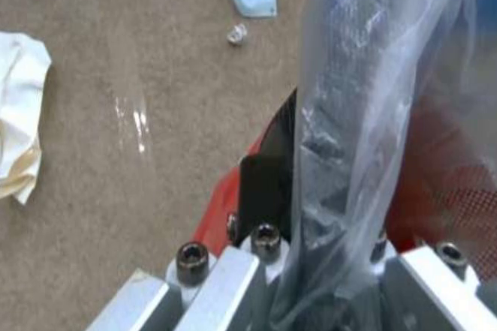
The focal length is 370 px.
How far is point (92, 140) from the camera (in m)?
0.499
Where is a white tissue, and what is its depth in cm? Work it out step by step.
Pixel: (12, 61)
Opposite edges: (10, 33), (26, 201)
Span in pixels = √((26 − 10)² + (201 − 33)²) = 169 px
Real span ≈ 20.7 cm
Distance = focal length × real span ÷ span in pixels = 370 × 20.7 ÷ 169 = 45.3 cm
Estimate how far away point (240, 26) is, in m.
0.612
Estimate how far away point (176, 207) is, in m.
0.475
